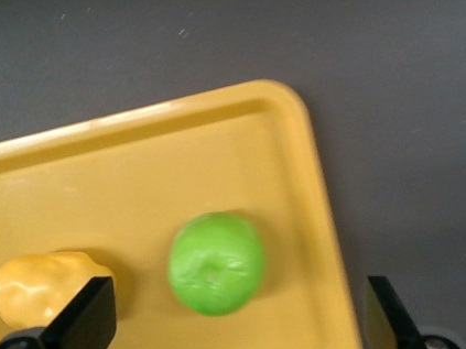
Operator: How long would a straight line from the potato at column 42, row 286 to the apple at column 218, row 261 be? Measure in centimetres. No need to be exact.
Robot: 13
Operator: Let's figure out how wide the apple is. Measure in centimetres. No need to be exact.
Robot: 7
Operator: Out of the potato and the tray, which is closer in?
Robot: potato
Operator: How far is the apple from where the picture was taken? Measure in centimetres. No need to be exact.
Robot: 29
